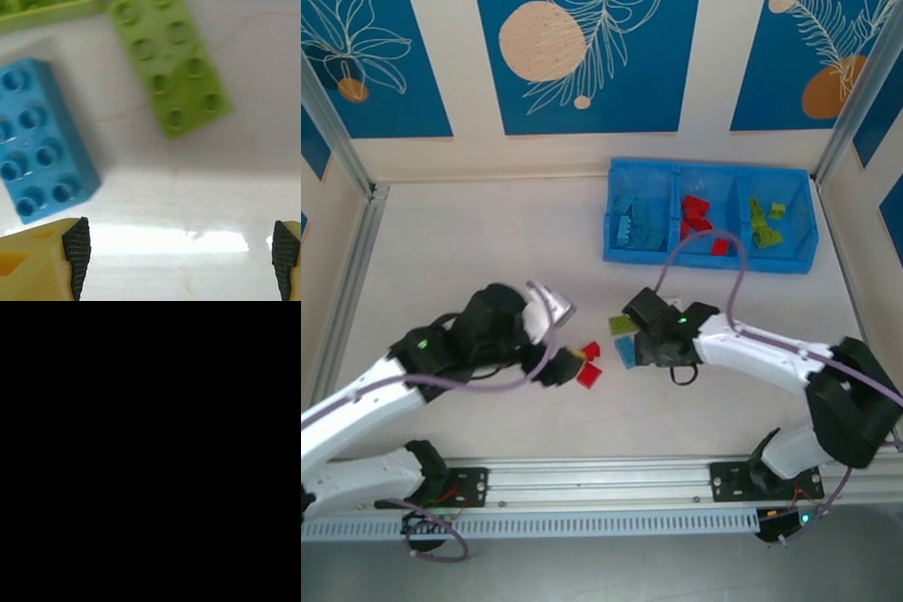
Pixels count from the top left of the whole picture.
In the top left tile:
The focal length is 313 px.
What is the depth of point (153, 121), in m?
0.143
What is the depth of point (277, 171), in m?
0.144
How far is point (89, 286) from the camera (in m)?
0.152
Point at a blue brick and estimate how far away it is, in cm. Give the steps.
Pixel: (29, 138)
Edge pixels: (0, 68), (64, 209)
Span in pixels = √((64 - 0)² + (209 - 68)²) = 155 px
True span ≈ 6.2 cm
Depth = focal length × true span / span in pixels = 313 × 6.2 / 155 = 12.5 cm
